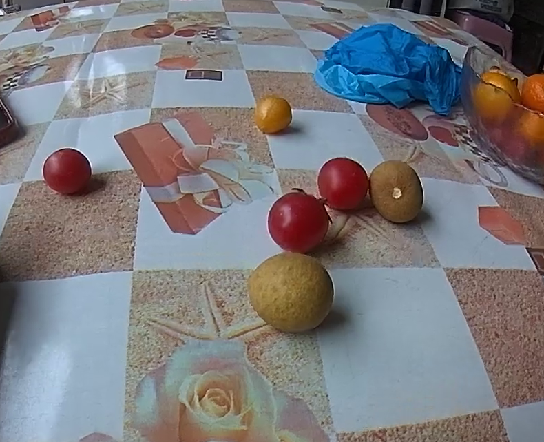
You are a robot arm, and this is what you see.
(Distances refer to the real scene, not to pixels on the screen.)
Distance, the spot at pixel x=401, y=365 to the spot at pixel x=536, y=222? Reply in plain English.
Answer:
Looks like 15 centimetres.
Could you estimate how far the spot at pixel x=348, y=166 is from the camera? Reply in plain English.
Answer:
The depth is 19 centimetres.
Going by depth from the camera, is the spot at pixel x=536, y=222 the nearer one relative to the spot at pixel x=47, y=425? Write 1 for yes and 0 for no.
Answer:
0
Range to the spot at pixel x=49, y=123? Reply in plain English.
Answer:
Somewhere near 24 centimetres.
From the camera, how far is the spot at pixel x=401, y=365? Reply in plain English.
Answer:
About 14 centimetres from the camera.
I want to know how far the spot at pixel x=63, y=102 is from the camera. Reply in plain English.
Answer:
It's 26 centimetres away.
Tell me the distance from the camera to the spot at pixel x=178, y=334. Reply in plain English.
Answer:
That's 13 centimetres.
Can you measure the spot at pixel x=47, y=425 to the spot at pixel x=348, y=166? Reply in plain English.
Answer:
Somewhere around 16 centimetres.
